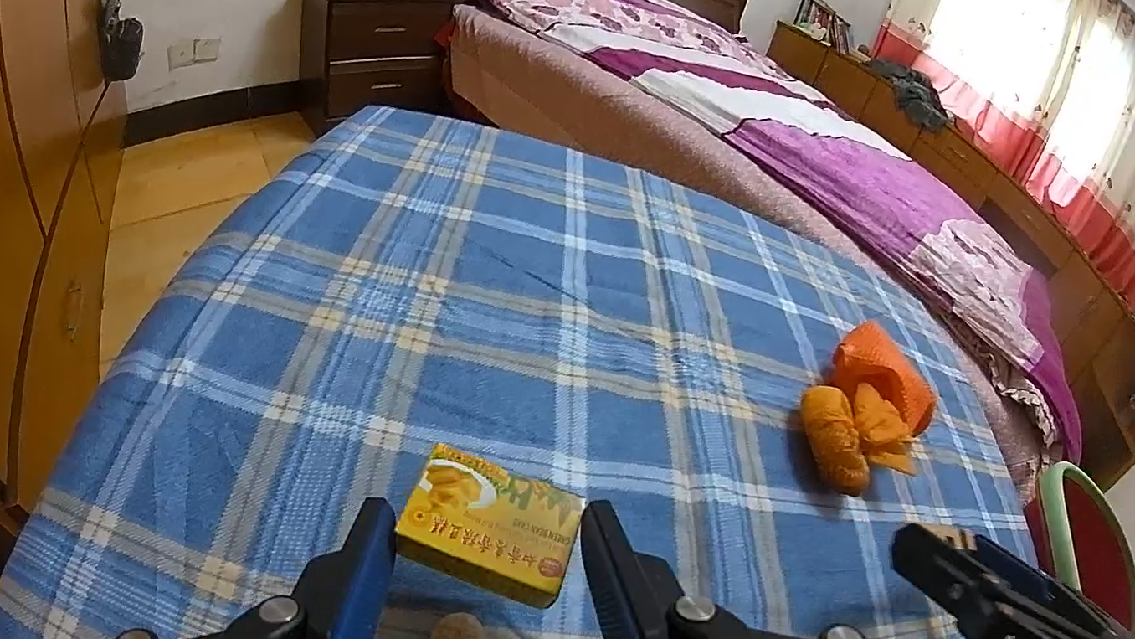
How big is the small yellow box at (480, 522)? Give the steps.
Real size ≈ 3.9 cm
Endpoints: (410, 495), (568, 556)
Size in pixels = √((568 - 410)² + (556 - 495)²) = 169 px
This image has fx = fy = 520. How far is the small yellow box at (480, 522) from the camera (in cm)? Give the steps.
Distance from the camera = focal length × real size / size in pixels = 520 × 3.9 / 169 = 12.0 cm
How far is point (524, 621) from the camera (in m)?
0.144
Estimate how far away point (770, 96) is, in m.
1.234
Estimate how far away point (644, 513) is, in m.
0.177
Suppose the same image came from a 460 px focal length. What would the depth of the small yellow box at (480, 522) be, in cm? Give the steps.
Distance from the camera = focal length × real size / size in pixels = 460 × 3.9 / 169 = 10.6 cm
